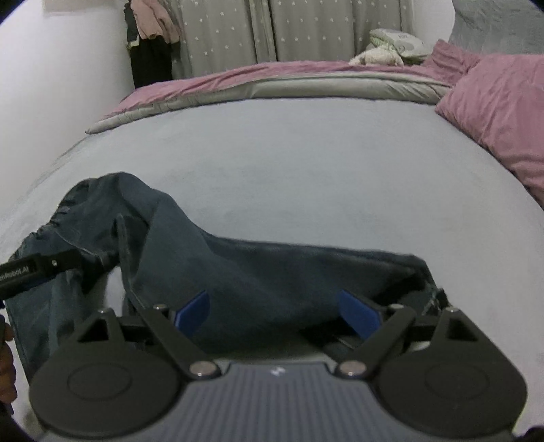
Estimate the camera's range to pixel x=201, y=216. 14.1 in
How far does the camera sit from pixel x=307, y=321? 7.5 in
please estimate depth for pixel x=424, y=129 21.1 in
